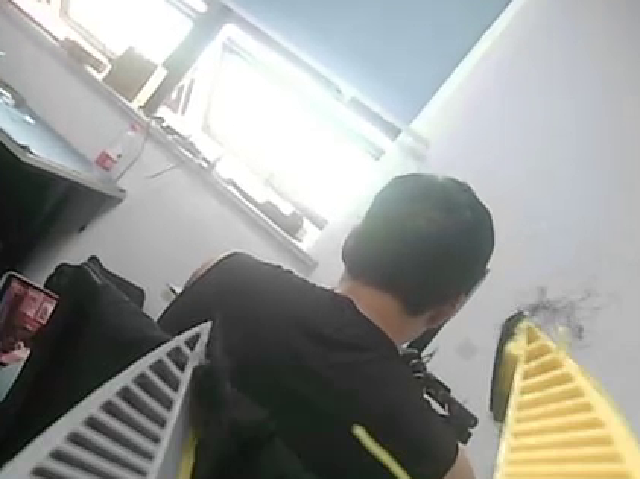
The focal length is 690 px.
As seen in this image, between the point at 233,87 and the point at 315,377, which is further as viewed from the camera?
the point at 233,87

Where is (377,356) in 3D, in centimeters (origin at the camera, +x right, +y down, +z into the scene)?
(6.1, 12.3, 73.7)

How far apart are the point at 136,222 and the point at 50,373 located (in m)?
1.193

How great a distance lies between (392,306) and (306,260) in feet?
3.015

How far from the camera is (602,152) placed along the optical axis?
1.614 meters

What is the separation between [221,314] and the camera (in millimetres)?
738

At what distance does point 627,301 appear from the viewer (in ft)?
5.161

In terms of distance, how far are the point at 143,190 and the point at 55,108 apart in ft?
1.293

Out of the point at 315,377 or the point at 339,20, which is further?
the point at 339,20

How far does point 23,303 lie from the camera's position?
1.331m

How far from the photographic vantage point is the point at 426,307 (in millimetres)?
810

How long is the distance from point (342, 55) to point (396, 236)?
1.076 metres

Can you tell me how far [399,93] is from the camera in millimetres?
1725

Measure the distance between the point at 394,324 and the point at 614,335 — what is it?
954mm

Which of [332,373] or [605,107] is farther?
[605,107]

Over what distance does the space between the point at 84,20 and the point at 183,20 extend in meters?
0.317

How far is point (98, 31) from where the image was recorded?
198.8cm

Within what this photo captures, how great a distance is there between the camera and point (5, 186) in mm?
1854

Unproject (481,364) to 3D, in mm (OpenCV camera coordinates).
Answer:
(371, 287, 1630)

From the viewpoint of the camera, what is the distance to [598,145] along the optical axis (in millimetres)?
1617

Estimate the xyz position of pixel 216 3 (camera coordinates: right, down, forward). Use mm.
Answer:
(-285, -650, 1870)
